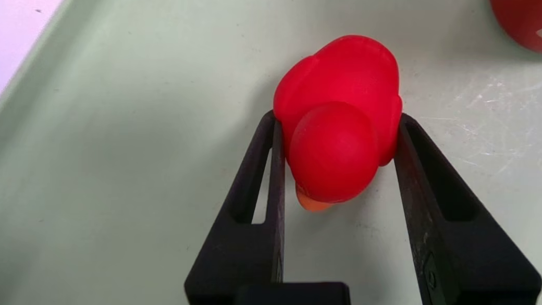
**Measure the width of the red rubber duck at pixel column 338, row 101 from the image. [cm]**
Close to 4.5 cm.

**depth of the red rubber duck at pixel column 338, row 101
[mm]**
That's 116 mm.

